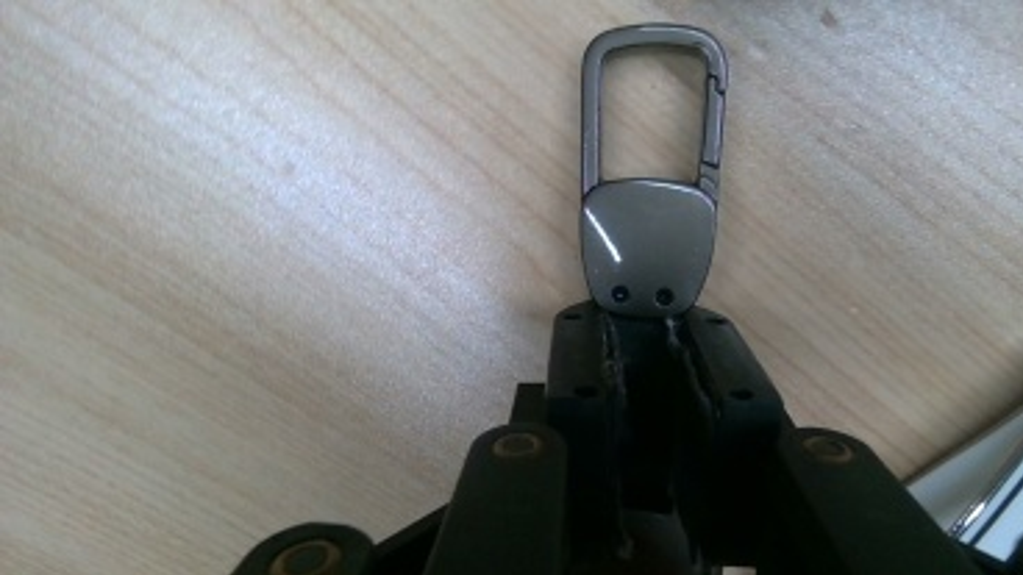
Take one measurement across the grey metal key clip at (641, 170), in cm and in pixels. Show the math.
Actual size ≈ 2.1 cm
Edge pixels: (582, 170), (718, 170)
Size in pixels = 718 − 582 = 136 px
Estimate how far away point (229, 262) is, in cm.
10.2
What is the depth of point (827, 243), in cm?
10.1
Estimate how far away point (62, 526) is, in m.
0.119
